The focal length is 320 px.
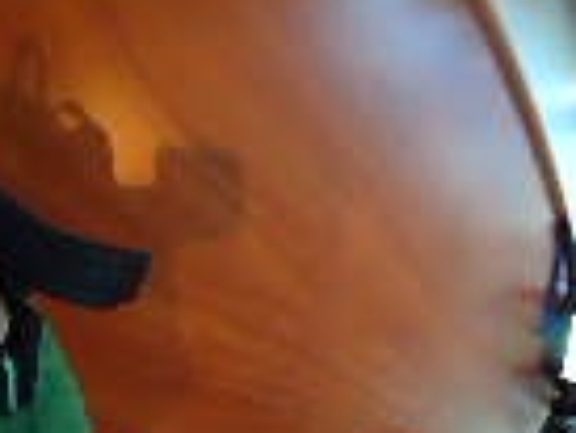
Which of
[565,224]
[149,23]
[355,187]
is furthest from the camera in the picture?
[565,224]

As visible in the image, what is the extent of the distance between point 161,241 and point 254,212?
1.97 inches

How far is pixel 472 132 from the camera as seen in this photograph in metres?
0.238

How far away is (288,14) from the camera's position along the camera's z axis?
0.161 meters

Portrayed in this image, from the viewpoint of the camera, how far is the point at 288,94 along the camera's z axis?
6.71 inches

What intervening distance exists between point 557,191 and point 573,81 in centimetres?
17.1

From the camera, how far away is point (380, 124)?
0.197 m

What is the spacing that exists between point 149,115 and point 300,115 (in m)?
0.081

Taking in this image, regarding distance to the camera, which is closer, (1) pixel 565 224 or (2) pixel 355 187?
(2) pixel 355 187

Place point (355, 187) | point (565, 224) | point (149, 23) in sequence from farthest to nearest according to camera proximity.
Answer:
1. point (565, 224)
2. point (355, 187)
3. point (149, 23)

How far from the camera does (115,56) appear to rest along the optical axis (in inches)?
5.26

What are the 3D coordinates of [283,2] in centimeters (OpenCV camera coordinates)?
(-0.8, -12.2, 15.9)

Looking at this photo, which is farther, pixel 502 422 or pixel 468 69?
pixel 502 422

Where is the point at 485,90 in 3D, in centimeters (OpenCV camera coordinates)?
(18.1, -11.5, 24.0)

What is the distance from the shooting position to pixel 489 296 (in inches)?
11.01

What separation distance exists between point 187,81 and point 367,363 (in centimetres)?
21.7

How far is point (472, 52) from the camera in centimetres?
22.7

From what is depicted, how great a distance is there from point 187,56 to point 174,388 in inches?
6.98

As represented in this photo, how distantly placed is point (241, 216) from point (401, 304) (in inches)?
5.46

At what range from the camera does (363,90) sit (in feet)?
0.618

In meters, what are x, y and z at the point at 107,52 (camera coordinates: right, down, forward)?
(-0.090, -0.073, 0.132)

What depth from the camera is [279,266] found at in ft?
0.608

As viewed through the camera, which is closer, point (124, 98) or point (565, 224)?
point (124, 98)
